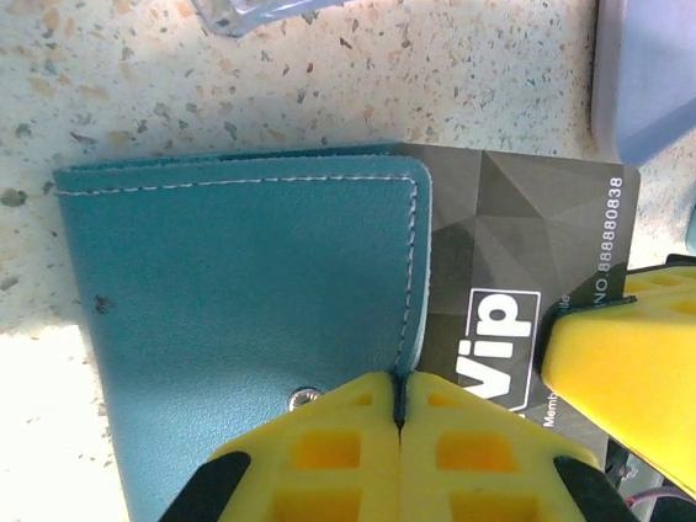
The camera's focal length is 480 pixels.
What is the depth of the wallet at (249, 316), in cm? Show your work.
Actual size ≈ 6.6 cm
Edges: (94, 347), (427, 281)
Size in the image = sqrt((427 - 94)^2 + (347 - 281)^2) = 339 px
Depth = focal length * actual size / size in the image = 480 * 6.6 / 339 = 9.3 cm
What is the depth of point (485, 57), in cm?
15.8
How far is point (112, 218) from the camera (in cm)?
8.5
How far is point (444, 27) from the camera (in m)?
0.14
